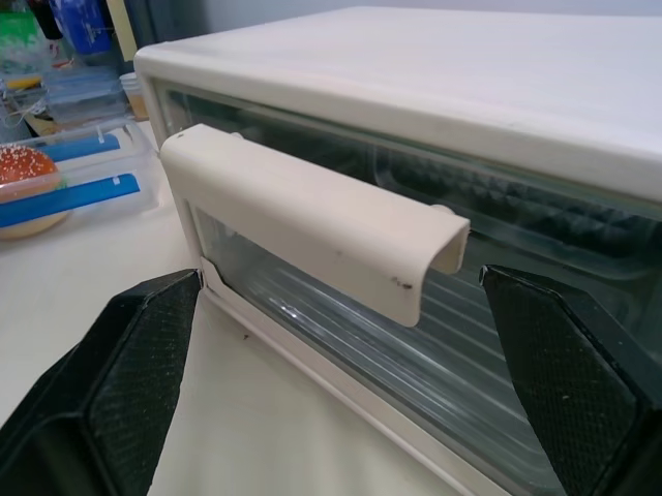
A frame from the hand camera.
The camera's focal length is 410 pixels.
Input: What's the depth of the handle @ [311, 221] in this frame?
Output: Approximately 11.9 cm.
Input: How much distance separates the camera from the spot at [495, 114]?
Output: Approximately 10.9 cm.
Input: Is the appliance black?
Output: No, it's white.
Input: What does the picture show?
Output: A gripper's two dark fingers are open in front of a white toaster oven with a glass door and a pale handle, with a sesame bun and clear plastic containers to the left.
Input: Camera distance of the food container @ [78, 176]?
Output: Approximately 39.0 cm.
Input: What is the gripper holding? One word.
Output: Nothing
